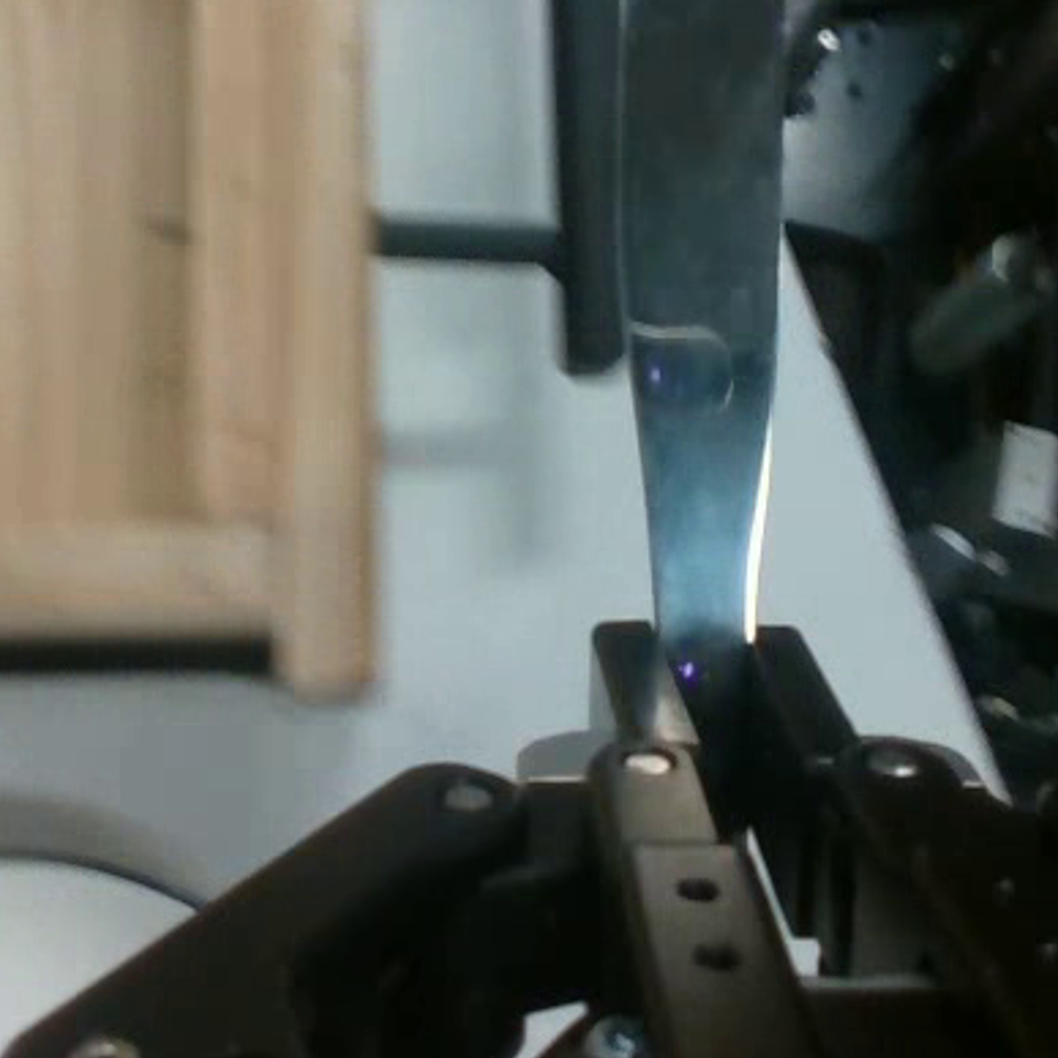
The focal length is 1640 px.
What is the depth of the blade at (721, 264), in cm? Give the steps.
Actual size ≈ 1.6 cm
Edges: (625, 264), (775, 264)
Apparent size = 775 - 625 = 150 px
Depth = focal length * actual size / apparent size = 1640 * 1.6 / 150 = 17.5 cm
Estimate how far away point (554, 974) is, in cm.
13.6
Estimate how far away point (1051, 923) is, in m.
0.108
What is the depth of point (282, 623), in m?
0.258
